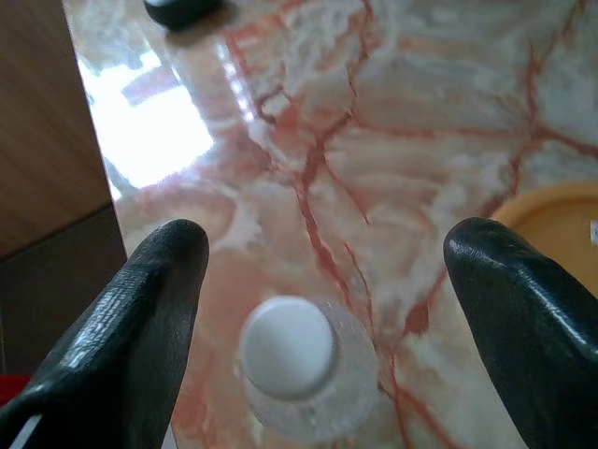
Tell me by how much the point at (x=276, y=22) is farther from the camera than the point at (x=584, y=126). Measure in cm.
14.8
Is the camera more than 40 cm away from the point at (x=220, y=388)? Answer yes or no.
No
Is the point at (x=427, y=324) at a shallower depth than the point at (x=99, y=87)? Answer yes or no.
Yes
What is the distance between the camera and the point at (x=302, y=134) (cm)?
33.5
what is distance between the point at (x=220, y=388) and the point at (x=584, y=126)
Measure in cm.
32.3
